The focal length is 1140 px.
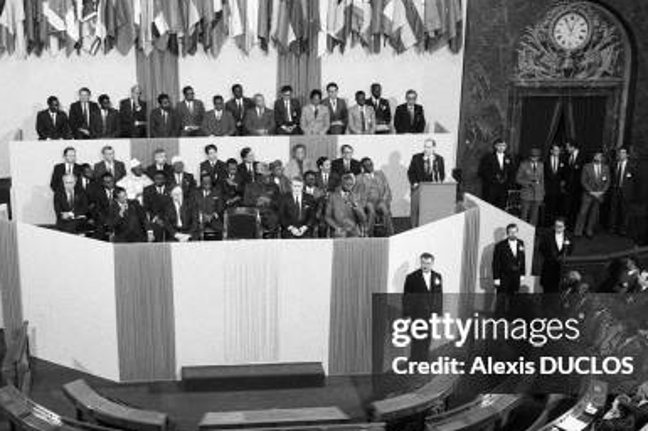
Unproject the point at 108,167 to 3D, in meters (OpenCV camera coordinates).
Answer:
(-3.07, -0.69, 16.15)

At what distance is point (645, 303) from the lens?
45.7 ft

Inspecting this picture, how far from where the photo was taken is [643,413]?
452 inches

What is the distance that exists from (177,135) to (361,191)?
11.8 feet

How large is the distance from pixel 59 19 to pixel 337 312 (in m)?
7.14

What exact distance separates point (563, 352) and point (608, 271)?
7.19 feet

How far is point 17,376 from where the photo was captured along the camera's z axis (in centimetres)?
1368

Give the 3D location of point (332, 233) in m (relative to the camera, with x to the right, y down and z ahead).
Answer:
(0.11, 0.24, 15.43)

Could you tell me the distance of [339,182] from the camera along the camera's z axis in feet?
51.9

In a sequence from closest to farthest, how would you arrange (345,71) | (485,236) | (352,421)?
(352,421) < (485,236) < (345,71)

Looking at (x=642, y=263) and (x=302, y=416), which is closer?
(x=302, y=416)

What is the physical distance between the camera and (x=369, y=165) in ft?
52.0

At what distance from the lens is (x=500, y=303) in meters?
15.7

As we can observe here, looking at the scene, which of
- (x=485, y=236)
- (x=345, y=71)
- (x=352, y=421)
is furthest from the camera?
(x=345, y=71)

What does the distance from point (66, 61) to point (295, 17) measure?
383 centimetres

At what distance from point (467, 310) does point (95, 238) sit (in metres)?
5.23

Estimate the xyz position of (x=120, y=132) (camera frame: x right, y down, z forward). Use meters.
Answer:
(-3.20, -1.31, 17.78)

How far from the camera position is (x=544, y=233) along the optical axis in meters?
17.6

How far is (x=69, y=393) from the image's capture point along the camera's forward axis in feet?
42.2

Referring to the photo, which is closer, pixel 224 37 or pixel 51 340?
pixel 51 340

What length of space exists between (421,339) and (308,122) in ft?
14.6

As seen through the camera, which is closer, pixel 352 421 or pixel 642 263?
pixel 352 421

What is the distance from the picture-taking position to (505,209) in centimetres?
1866
